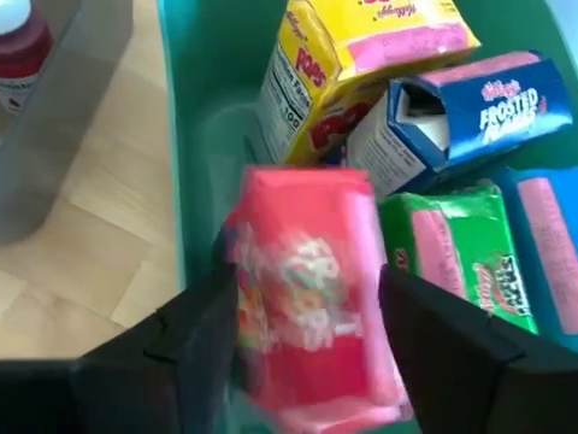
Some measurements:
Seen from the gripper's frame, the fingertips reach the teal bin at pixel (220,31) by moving 40 mm left, 74 mm up and 131 mm forward.
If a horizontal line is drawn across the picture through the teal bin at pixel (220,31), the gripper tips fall below it.
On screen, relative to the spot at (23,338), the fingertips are higher.
